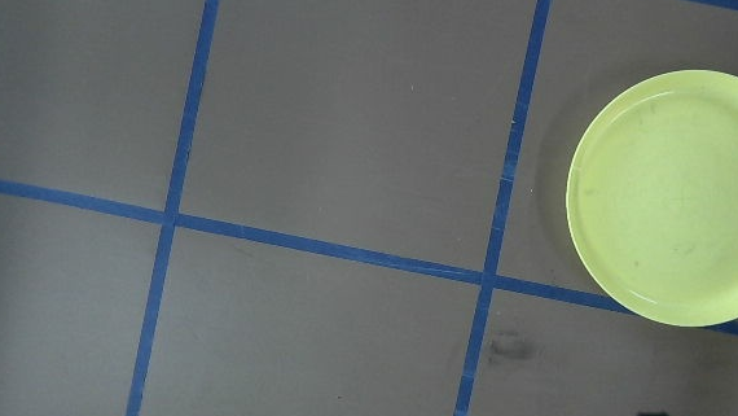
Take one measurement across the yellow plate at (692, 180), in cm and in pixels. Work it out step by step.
Actual span ≈ 18.5 cm
Edges: (690, 70), (690, 324)
Span in the image = 324 − 70 = 254 px
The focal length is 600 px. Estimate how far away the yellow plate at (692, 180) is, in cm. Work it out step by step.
Distance from the camera = focal length × actual span ÷ span in the image = 600 × 18.5 ÷ 254 = 43.7 cm
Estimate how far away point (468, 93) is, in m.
0.447
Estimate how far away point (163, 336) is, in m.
0.452
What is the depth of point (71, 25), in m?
0.445
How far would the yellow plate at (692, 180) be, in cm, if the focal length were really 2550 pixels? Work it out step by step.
Distance from the camera = focal length × actual span ÷ span in the image = 2550 × 18.5 ÷ 254 = 185.7 cm
